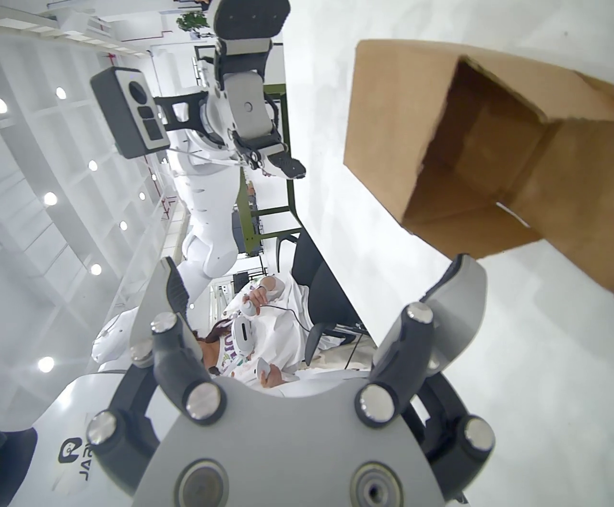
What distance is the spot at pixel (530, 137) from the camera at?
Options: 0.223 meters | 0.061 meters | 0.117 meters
0.117 meters

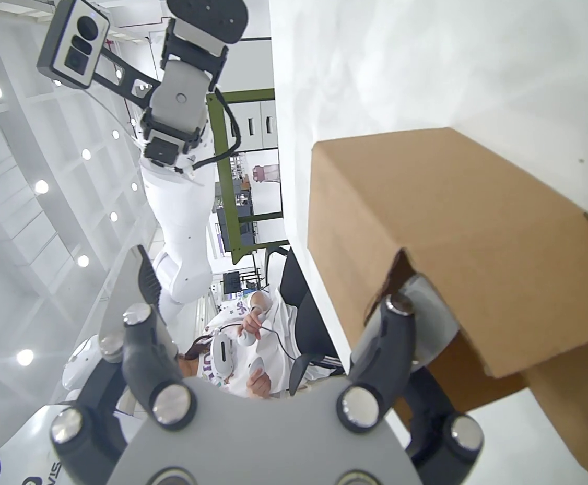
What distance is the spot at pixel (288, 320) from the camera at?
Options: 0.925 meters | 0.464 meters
0.925 meters

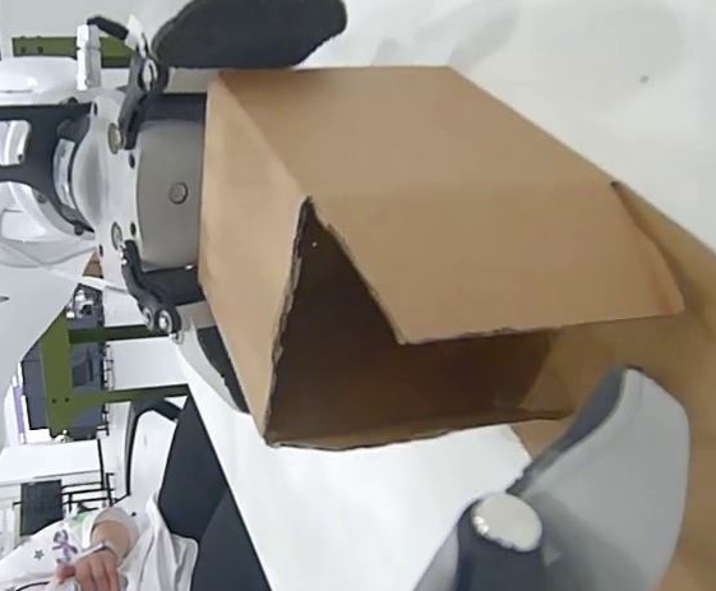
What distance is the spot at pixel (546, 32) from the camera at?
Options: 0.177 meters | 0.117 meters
0.177 meters

